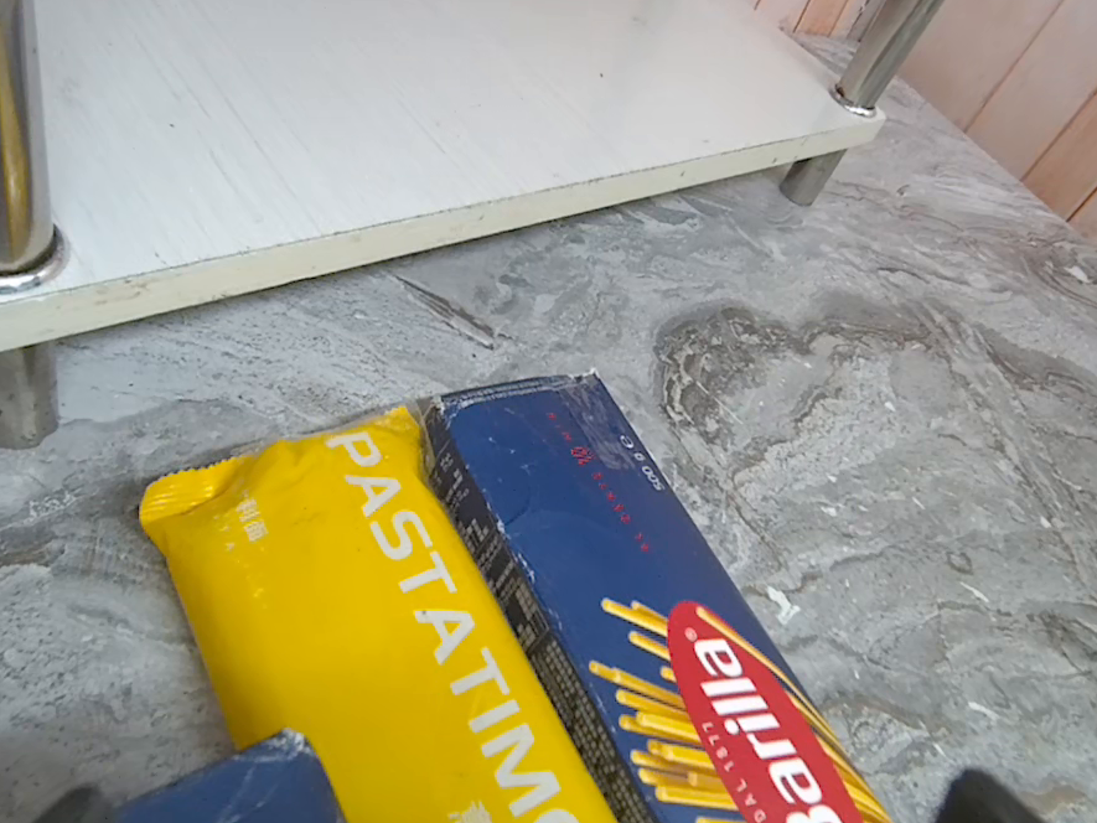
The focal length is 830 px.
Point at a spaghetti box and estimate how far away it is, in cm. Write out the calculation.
Position in the image: (710, 714)
Edges: (604, 790), (798, 683)
Apparent size = sqrt((798 - 604)^2 + (790 - 683)^2) = 222 px
Actual size: about 6.3 cm
Distance = focal length * actual size / apparent size = 830 * 6.3 / 222 = 23.6 cm
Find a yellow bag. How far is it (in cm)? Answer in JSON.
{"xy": [417, 651], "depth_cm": 21.8}
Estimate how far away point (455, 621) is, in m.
0.228
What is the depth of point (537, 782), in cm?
20.6
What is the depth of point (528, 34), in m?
0.413
